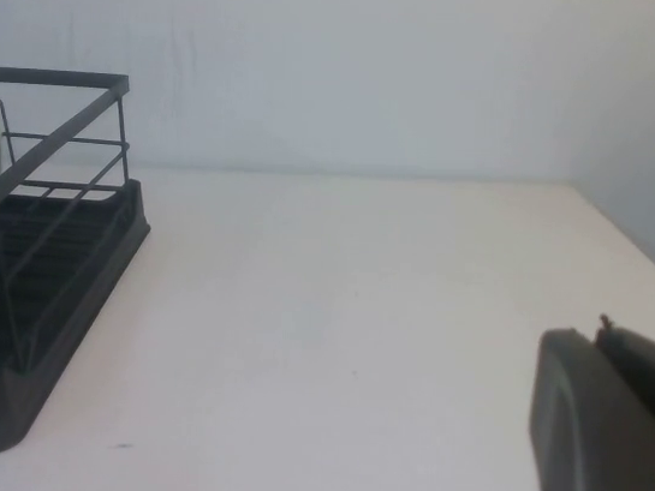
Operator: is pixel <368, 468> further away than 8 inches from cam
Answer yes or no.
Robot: yes
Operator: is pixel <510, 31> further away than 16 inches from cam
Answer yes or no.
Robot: yes
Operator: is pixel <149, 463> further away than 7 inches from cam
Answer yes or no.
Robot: yes
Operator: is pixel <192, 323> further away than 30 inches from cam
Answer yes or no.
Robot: no
